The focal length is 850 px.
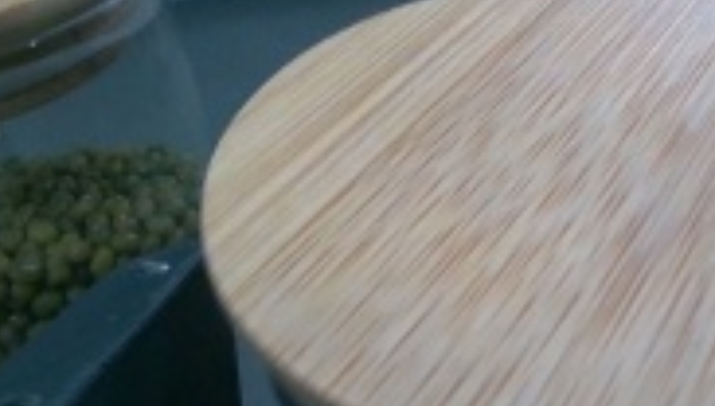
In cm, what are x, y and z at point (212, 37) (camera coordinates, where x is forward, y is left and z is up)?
(27.9, 4.4, 5.2)

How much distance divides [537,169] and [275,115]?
23 mm

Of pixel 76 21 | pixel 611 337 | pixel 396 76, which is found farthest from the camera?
pixel 76 21

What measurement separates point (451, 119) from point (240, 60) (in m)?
0.20

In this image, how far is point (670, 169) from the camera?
69 mm

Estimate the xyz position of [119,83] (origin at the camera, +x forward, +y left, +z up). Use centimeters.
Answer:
(13.2, 3.4, 1.7)

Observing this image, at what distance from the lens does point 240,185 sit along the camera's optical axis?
7.0 centimetres

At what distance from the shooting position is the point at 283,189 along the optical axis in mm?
71

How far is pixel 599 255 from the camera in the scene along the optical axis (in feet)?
0.21

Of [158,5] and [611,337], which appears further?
[158,5]

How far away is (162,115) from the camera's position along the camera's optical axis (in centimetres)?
14.1

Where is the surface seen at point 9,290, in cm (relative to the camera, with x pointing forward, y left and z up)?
(14.4, 5.4, -1.4)

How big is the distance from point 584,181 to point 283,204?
0.03 metres

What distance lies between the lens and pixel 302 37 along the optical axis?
0.27 metres

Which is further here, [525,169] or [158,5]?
[158,5]

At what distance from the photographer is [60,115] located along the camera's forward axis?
5.06 inches

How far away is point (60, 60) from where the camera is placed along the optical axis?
4.88 inches

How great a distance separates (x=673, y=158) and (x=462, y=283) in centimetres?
2.3

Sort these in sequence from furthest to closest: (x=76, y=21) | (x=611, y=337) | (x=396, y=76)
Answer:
(x=76, y=21), (x=396, y=76), (x=611, y=337)

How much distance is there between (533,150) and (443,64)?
1.2 cm

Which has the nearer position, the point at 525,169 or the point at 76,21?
the point at 525,169

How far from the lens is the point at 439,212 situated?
7.0 centimetres

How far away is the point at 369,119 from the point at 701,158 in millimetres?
30
